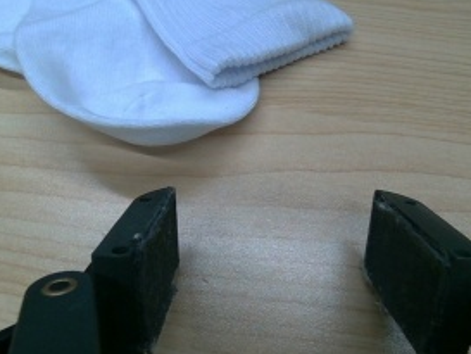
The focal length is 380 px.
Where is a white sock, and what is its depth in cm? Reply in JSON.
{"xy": [233, 37], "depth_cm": 13.0}
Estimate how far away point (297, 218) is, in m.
0.113
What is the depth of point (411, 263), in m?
0.073
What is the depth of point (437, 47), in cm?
15.3
